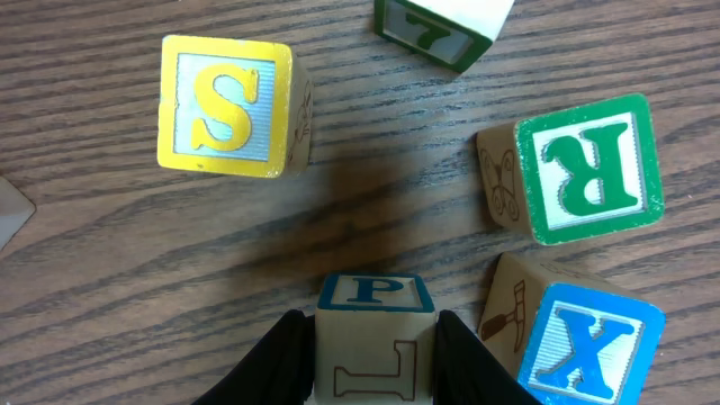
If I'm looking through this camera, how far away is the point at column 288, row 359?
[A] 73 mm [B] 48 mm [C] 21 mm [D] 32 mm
A
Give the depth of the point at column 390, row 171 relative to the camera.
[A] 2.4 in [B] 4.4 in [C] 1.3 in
B
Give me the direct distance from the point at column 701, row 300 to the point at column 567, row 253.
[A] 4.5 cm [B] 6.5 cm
A
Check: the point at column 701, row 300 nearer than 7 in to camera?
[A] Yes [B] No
A
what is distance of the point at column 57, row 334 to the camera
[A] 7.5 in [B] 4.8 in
B
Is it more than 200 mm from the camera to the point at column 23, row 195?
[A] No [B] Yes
A
